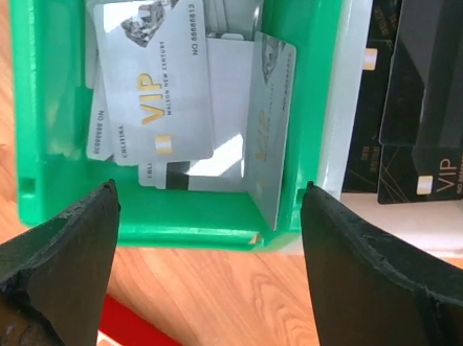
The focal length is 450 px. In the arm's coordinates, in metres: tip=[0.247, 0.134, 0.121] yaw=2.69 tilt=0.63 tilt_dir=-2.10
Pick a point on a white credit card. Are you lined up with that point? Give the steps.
White credit card: pixel (149, 31)
Spot straight below the gripper: (200, 128)
Error right in the image ≈ -0.025 m
Error up in the image ≈ 0.050 m
Image right, in the arm's axes = (cos(yaw), sin(yaw)) = (cos(2.69), sin(2.69)) = (-0.900, 0.436)
Image up, in the arm's axes = (-sin(yaw), cos(yaw)) = (-0.436, -0.900)
Move = error right * image right + error up * image up = -0.025 * (-0.900, 0.436) + 0.050 * (-0.436, -0.900) = (0.001, -0.056) m
Goal = tip + move = (0.247, 0.134) + (0.001, -0.056) = (0.248, 0.078) m
Length of the move = sqrt(0.001^2 + (-0.056)^2) = 0.056 m
Lined up (within 0.02 m)? 0.056 >= 0.02, so no
